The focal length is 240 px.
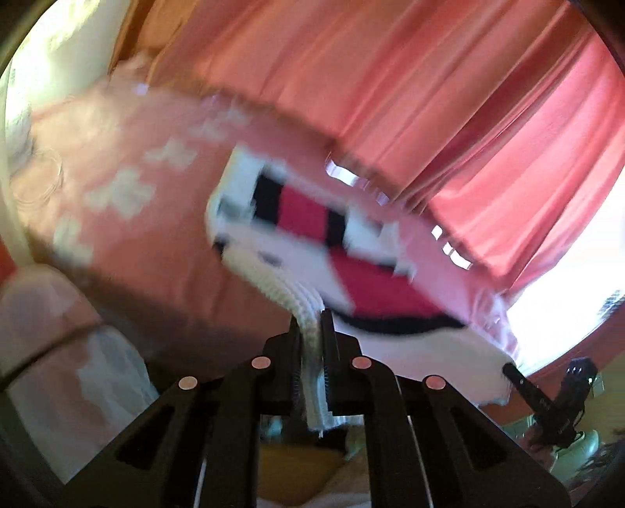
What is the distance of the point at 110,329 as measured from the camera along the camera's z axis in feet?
0.58

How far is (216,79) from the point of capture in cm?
48.1

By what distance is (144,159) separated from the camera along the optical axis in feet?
1.09

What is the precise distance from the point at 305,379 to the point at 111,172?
0.42 m

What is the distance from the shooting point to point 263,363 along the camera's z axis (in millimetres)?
74

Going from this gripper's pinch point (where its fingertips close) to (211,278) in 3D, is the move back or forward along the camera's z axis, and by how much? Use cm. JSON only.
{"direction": "forward", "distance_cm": 16.2}

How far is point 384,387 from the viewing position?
0.06 metres

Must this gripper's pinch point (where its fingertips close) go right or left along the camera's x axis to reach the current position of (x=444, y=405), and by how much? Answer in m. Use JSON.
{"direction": "right", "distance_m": 0.039}

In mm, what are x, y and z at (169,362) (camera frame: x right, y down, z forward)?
(-147, 111, 200)

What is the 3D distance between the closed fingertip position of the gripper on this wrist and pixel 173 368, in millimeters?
177

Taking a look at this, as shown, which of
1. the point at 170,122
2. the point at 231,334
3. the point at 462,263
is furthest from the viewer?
the point at 462,263

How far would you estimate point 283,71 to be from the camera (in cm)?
50.3

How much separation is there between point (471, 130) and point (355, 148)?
0.40 m

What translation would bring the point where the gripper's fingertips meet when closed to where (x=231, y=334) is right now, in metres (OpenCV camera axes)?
(-0.094, 0.058, 0.131)

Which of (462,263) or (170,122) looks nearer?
(170,122)

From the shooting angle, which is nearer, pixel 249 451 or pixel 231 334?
pixel 249 451

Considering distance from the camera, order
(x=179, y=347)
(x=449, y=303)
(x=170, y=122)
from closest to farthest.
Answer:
(x=179, y=347), (x=170, y=122), (x=449, y=303)

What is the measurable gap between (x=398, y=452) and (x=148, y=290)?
0.935ft

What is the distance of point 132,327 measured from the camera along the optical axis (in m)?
0.20

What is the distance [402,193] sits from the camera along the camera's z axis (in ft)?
2.47

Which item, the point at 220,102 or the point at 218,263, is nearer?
the point at 218,263

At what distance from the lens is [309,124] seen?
643 mm

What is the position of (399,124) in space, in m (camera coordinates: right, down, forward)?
(0.249, -0.370, 0.575)

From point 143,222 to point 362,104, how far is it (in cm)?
62.8

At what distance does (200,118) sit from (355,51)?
44.6 cm

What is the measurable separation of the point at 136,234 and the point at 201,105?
0.49m

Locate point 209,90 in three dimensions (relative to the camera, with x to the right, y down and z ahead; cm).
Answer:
(-27.7, -45.1, 50.2)
